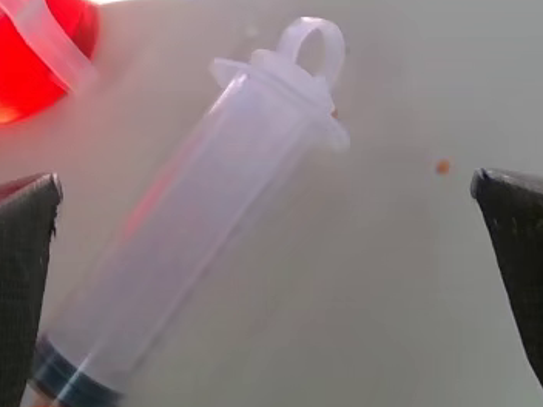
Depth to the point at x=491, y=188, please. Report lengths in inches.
4.0 inches
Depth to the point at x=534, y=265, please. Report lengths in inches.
3.5 inches
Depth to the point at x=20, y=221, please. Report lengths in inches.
3.2 inches
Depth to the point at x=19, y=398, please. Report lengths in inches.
3.1 inches
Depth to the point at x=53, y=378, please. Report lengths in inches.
7.1 inches
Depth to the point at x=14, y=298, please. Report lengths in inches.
3.1 inches
